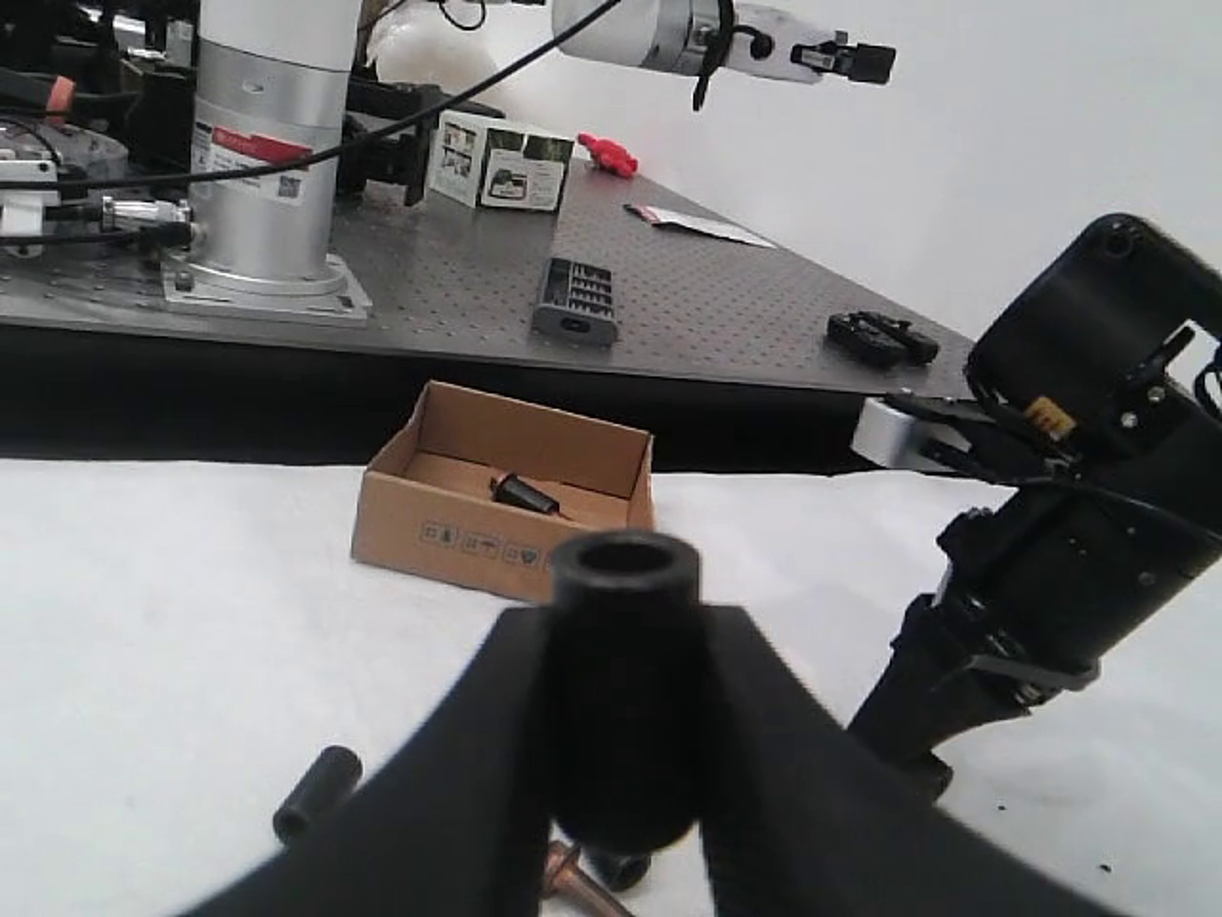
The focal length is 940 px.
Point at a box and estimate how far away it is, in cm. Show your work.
Pixel: (489, 161)
Edges: (491, 207), (508, 122)
Apparent size = √((508 − 491)² + (207 − 122)²) = 87 px
True size ≈ 9.9 cm
Depth = focal length × true size / apparent size = 940 × 9.9 / 87 = 107.0 cm
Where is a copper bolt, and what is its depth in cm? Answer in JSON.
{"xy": [566, 879], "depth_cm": 32.0}
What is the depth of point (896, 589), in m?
0.604
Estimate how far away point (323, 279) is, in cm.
67.3
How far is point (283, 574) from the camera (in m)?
0.463
